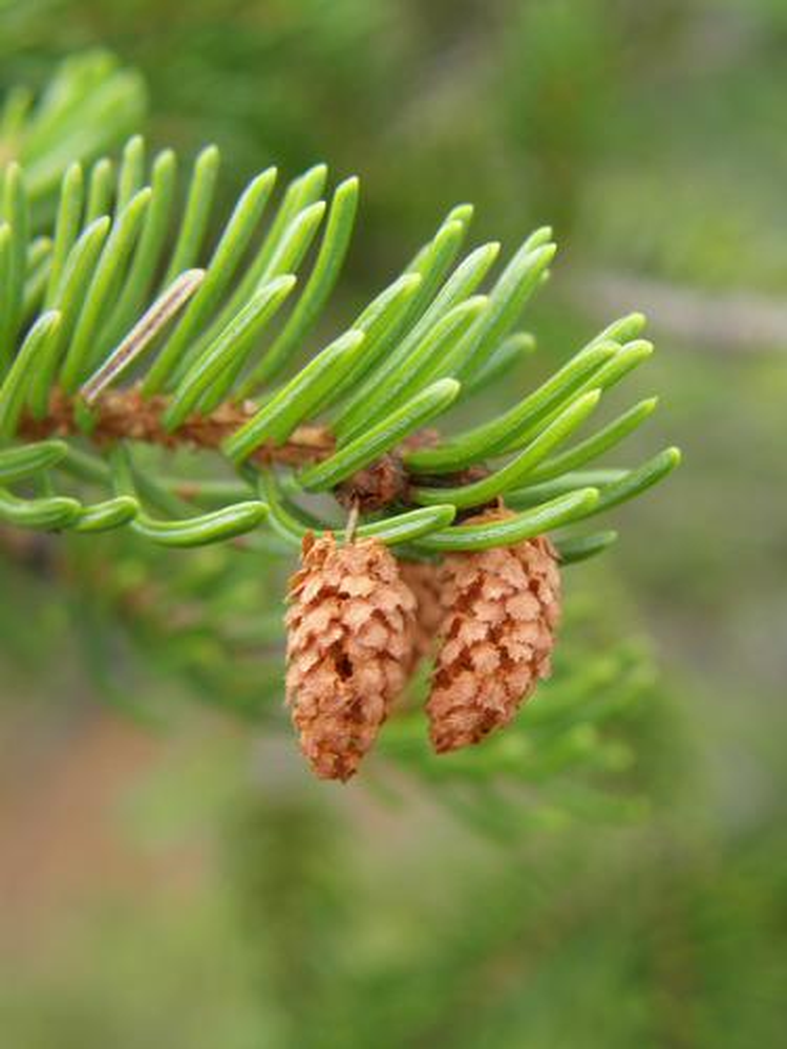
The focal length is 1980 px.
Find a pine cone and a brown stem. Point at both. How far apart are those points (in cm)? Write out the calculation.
Pine cone: pixel (345, 649), depth ≈ 12.4 cm
Brown stem: pixel (192, 433), depth ≈ 14.4 cm
Gap across the image ≈ 1.9 cm
Depth gap = 14.4 - 12.4 = 2.0 cm
Total distance = √(gap across the image² + depth gap²) = √(1.9² + 2.0²) = 2.8 cm
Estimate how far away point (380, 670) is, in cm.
12.5
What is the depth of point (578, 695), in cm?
16.7
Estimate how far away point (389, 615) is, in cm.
12.5
